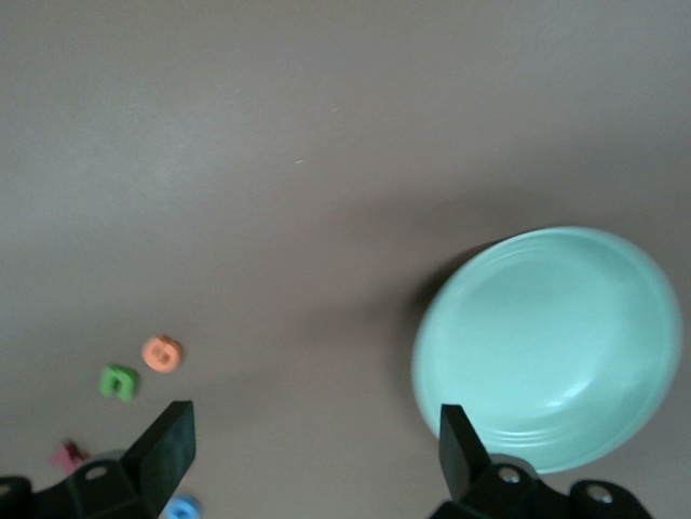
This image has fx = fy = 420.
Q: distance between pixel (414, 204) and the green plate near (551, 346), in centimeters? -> Pixel (414, 204) and the green plate near (551, 346) sit about 16 cm from each other.
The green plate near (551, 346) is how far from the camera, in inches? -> The range from the camera to the green plate near (551, 346) is 13 in.
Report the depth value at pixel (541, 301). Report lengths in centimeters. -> Relative to the camera, pixel (541, 301) sits at a depth of 32 cm.
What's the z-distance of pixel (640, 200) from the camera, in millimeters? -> Pixel (640, 200) is at a depth of 314 mm.
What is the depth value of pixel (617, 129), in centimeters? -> Along the camera's viewing axis, pixel (617, 129) is 30 cm out.
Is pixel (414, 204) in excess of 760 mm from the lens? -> No.
